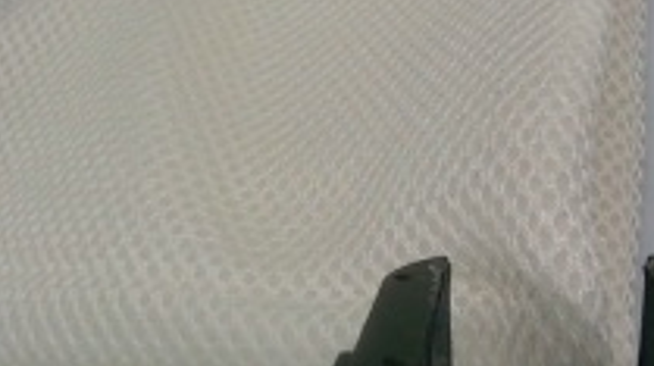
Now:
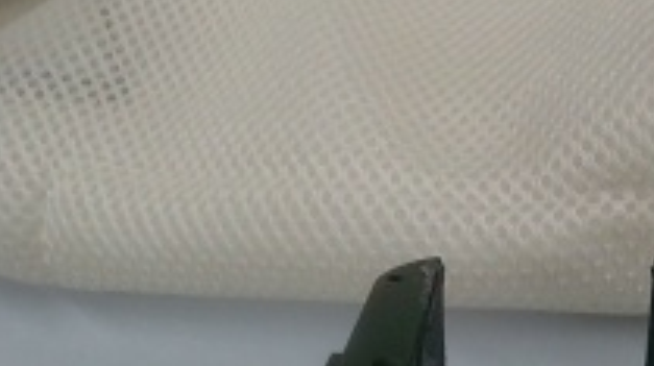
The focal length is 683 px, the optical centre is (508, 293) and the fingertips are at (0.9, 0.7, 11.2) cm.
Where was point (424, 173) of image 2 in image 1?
[234, 266]
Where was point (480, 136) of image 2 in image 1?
[300, 221]
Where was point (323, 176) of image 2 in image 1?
[122, 272]
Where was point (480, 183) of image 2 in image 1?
[296, 276]
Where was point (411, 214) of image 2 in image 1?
[212, 315]
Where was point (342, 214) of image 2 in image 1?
[138, 317]
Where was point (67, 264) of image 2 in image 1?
out of view
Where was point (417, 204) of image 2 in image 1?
[221, 304]
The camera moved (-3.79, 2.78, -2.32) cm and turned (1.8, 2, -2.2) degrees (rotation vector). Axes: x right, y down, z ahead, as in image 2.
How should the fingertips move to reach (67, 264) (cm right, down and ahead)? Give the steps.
Same point in image 1: out of view, so can't triangulate
Depth ~ 18.1 cm
Right of the camera = (x - centre x) * depth / focal length = (67 - 508) * 18.1 / 683 = -11.7 cm
Down from the camera = (y - centre y) * depth / focal length = (264 - 293) * 18.1 / 683 = -0.8 cm
Offset = (right, down, depth) - fingertips = (-11.7, -0.8, 18.1) - (0.9, 0.7, 11.2) = (-12.6, -1.5, 6.9) cm
Between the fingers? no
